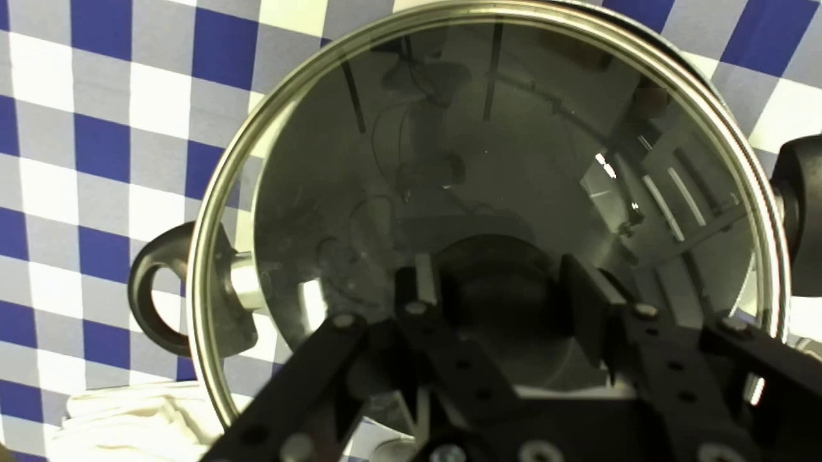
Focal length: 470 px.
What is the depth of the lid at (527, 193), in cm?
20.2
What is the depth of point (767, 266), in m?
0.201
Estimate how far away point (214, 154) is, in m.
0.336
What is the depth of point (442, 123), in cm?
20.7
